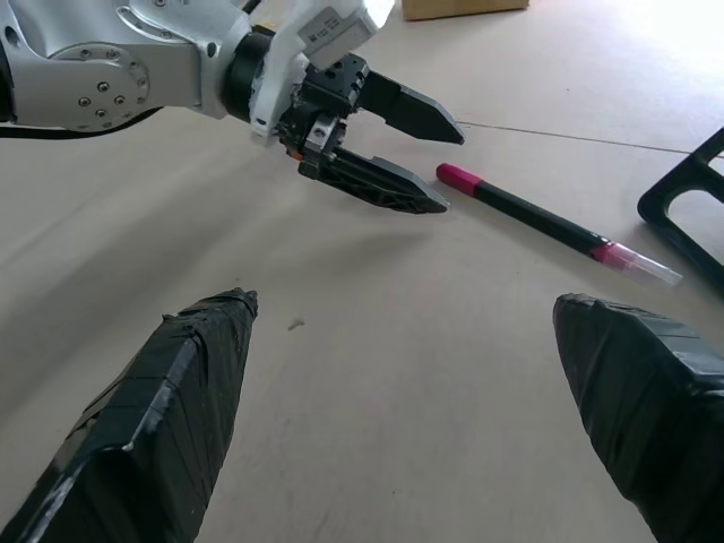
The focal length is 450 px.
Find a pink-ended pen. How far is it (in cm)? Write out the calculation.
Pixel: (614, 255)
Endpoints: (439, 167), (675, 285)
Size in pixels = sqrt((675 - 439)^2 + (285 - 167)^2) = 264 px
Real size: about 14.1 cm
Distance from the camera = focal length * real size / size in pixels = 450 * 14.1 / 264 = 24.0 cm
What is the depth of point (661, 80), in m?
0.328
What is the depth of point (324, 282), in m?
0.241
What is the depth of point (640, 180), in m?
0.258
